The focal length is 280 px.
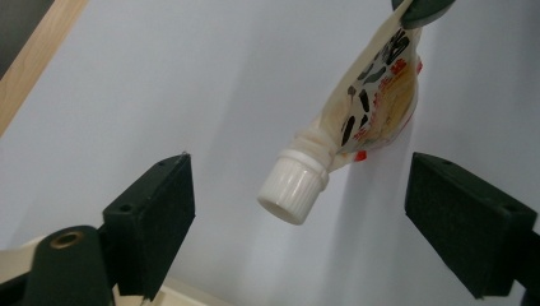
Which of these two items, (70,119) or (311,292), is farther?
(70,119)

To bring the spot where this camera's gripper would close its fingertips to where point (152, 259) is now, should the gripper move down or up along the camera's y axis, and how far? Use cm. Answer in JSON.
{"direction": "down", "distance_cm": 2.0}

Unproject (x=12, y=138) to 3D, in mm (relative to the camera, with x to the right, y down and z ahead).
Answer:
(-276, -16, 294)

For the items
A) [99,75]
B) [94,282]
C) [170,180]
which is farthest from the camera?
[99,75]

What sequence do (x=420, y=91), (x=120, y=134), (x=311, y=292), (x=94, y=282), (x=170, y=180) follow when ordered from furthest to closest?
(x=120, y=134) → (x=420, y=91) → (x=311, y=292) → (x=170, y=180) → (x=94, y=282)

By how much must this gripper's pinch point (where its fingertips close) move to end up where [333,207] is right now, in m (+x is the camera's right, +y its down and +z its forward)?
(0.040, 0.035, 0.104)

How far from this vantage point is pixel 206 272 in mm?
218

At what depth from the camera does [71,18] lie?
349 millimetres

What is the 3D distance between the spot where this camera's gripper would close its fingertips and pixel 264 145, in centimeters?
13.1

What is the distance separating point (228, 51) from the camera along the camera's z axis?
27.9 centimetres

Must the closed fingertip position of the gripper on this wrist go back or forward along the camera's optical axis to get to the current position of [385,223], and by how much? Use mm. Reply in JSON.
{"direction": "forward", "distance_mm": 94}

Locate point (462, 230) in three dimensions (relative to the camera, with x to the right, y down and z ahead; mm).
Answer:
(52, 21, 74)

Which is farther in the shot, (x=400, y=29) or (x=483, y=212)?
(x=400, y=29)

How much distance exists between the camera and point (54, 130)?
28.7cm

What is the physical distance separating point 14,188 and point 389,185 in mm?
353

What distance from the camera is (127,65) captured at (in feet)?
0.972

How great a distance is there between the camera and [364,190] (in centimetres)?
21.7

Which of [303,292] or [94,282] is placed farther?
[303,292]

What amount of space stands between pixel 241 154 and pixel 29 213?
21.3 cm

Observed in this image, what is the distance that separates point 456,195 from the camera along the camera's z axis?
76 mm

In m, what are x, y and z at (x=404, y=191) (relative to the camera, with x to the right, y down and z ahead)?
(0.103, 0.030, 0.212)

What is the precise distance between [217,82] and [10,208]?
0.235 metres

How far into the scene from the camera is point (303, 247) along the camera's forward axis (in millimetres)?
212

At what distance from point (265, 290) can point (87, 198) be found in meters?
0.185

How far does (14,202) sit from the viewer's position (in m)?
0.269

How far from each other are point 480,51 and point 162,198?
11.03 inches

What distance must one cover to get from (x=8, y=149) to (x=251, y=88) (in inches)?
10.50
